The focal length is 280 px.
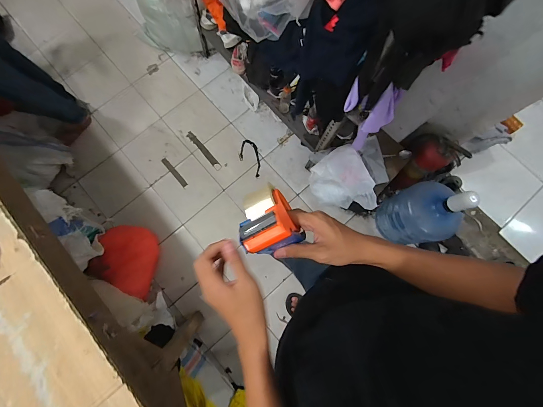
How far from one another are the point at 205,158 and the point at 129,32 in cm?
91.7

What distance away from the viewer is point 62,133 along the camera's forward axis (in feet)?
4.84

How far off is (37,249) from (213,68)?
1.37m

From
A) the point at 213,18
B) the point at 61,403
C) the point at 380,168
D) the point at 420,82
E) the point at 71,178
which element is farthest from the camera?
the point at 71,178

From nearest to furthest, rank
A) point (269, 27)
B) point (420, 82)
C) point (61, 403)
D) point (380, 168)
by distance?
point (61, 403), point (269, 27), point (420, 82), point (380, 168)

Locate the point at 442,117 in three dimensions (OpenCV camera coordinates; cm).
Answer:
(72.0, -36.1, 116.7)

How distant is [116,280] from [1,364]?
0.68 m

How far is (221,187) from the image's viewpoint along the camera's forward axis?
63.33 inches

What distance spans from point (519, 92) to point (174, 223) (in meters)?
1.57

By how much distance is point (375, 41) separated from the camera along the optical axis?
661mm

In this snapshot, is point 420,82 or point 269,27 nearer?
point 269,27

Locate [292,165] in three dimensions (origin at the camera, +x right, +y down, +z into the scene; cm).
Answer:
(12.2, -22.6, 163.4)

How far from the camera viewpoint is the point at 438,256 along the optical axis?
39.3 centimetres

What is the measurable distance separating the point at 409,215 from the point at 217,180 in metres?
1.02

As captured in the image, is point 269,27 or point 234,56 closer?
point 269,27

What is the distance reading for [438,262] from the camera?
1.271ft

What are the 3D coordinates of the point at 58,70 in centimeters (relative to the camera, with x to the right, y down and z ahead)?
(-125.8, -78.6, 163.8)

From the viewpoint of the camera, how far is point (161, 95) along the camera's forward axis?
1678mm

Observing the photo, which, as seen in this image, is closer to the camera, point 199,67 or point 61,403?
point 61,403

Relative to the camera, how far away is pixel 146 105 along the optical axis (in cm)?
166.3

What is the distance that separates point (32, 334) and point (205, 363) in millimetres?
733

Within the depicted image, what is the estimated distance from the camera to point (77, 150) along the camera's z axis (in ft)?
5.05

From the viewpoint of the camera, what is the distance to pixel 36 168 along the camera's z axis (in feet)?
4.61
